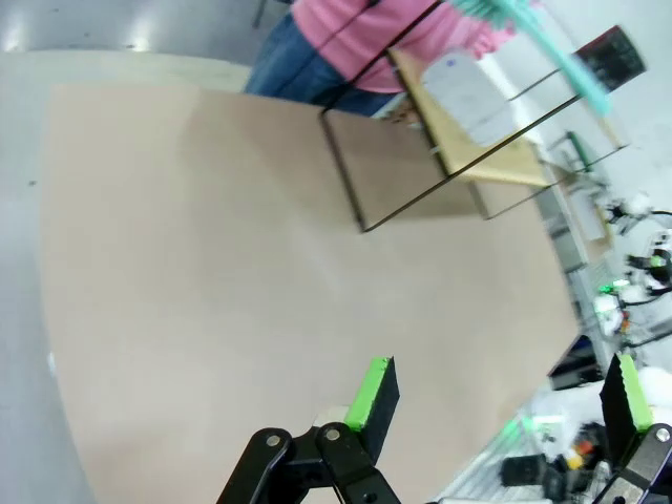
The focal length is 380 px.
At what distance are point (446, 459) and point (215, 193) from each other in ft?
1.654

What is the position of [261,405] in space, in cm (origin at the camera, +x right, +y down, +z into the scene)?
(-8.4, 13.9, 36.8)

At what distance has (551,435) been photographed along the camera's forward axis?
0.924 meters

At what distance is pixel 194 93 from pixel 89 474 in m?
0.478

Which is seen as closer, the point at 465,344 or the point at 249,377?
the point at 249,377

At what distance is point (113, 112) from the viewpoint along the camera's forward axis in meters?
0.370

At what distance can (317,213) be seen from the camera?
54.3cm

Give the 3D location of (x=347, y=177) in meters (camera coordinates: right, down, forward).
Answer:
(0.006, -0.158, 0.626)

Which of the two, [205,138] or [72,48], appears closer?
[205,138]

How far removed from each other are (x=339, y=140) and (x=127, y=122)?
14.87 inches

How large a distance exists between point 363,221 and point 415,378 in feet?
0.854

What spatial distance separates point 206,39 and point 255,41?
358mm

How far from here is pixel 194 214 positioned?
0.403 metres

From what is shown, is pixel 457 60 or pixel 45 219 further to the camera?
pixel 457 60

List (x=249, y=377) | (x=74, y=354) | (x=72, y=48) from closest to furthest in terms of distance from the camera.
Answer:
1. (x=74, y=354)
2. (x=249, y=377)
3. (x=72, y=48)

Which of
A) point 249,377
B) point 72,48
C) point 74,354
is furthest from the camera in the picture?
point 72,48

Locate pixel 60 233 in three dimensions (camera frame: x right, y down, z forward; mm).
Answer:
(-272, -36, 292)

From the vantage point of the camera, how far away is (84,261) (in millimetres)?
300

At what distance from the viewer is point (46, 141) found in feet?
1.000

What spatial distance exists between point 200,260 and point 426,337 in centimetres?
38.8

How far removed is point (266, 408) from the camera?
0.369 meters

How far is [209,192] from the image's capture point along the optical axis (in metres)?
0.427

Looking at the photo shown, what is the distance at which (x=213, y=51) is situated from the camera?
62.77 inches
